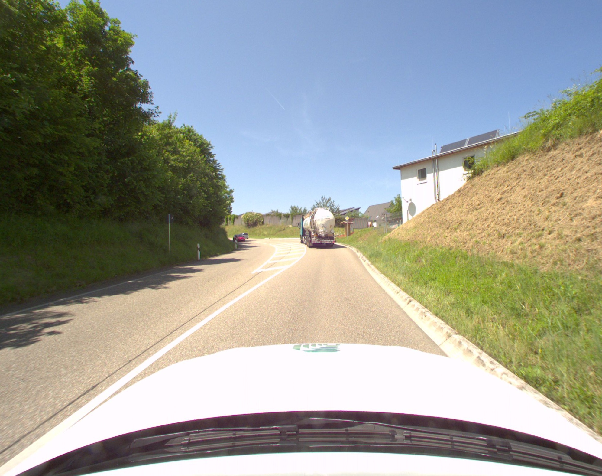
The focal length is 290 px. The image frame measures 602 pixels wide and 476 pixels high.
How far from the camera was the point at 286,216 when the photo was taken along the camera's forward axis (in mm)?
79407

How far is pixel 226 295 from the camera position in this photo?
767 cm

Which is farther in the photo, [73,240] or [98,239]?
[98,239]

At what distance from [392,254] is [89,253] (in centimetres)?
1229

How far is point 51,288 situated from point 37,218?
4.13 metres

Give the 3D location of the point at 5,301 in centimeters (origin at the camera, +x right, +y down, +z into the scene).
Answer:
(-702, 150, 732)

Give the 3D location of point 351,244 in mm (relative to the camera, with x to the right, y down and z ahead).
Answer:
(5187, 677, 29541)

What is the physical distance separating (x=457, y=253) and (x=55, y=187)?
1514cm

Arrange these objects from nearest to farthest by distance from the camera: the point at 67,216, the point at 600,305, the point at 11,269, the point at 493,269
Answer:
the point at 600,305 → the point at 493,269 → the point at 11,269 → the point at 67,216

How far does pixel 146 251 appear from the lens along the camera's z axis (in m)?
15.9

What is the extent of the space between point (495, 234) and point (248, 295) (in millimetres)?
6535

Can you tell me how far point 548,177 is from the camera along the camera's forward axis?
7394 millimetres

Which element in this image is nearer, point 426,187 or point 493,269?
point 493,269

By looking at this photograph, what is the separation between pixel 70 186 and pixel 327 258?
1312 cm

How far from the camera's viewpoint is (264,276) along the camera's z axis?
11051 millimetres

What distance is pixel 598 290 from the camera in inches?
143

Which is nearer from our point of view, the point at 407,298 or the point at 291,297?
the point at 407,298

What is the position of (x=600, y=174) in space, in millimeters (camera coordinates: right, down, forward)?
(6251, -1302, 5828)

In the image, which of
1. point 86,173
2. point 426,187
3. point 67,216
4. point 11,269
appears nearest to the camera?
point 11,269

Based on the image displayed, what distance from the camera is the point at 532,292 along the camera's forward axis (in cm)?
440

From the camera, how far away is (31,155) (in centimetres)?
1043

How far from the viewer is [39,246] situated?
9.98 metres

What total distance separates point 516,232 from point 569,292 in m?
3.07
